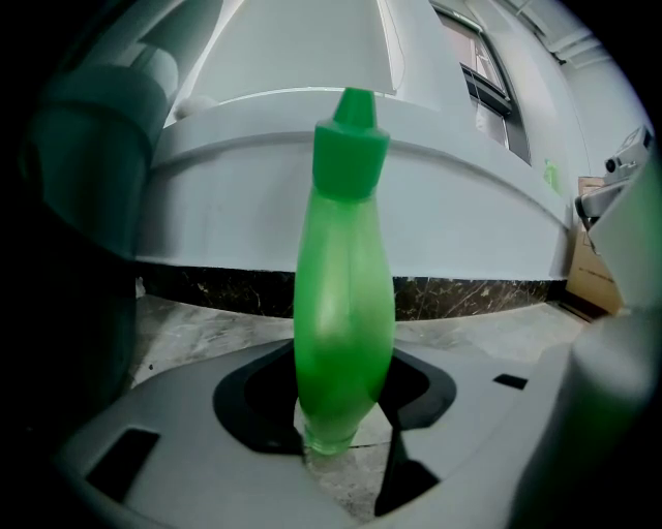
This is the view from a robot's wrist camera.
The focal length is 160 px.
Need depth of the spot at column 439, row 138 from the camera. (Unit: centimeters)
20.6 centimeters
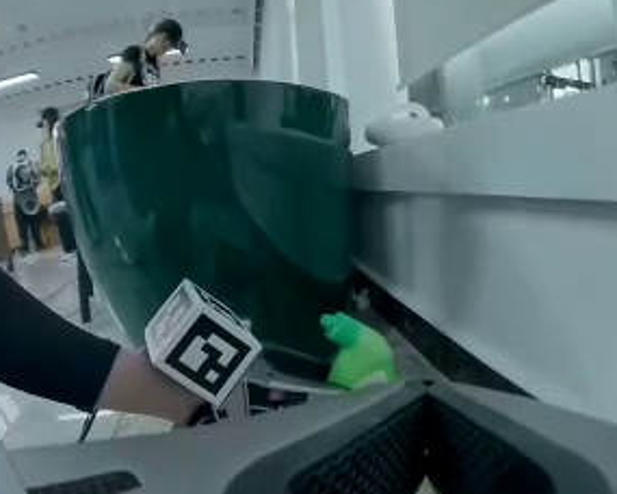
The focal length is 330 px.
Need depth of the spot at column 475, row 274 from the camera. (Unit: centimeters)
40.7 centimeters
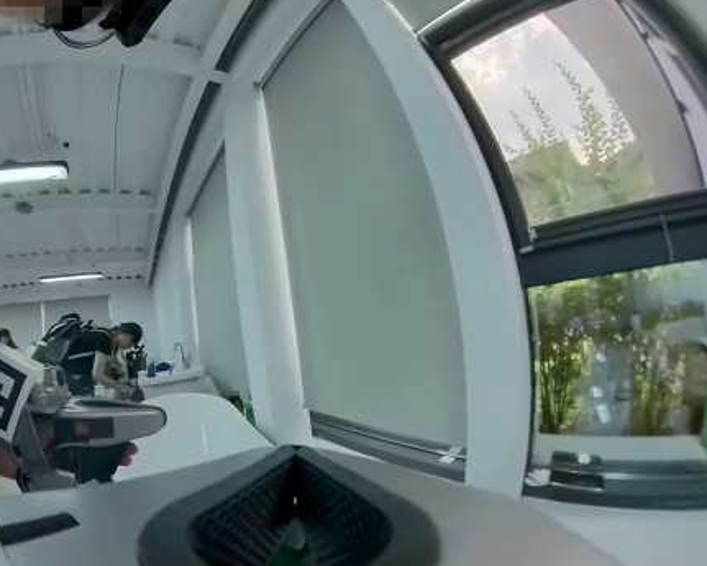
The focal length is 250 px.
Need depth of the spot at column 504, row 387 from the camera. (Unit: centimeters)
37.1 centimeters
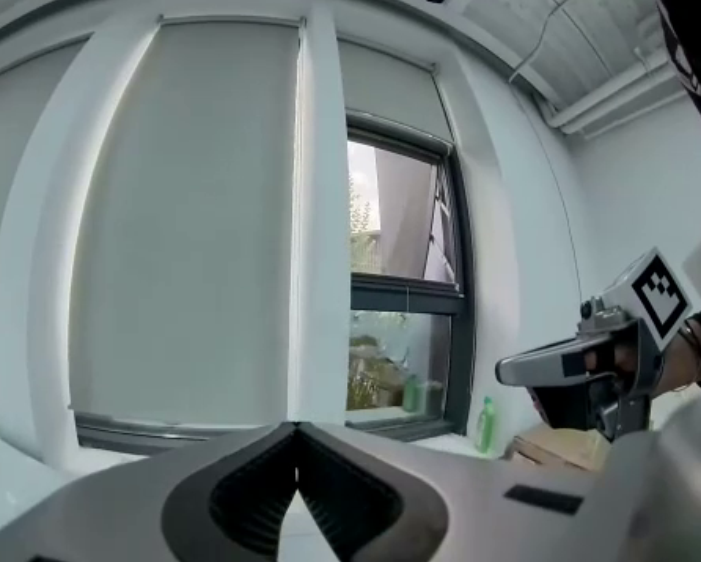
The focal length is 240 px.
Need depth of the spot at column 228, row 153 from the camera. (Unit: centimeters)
70.1 centimeters
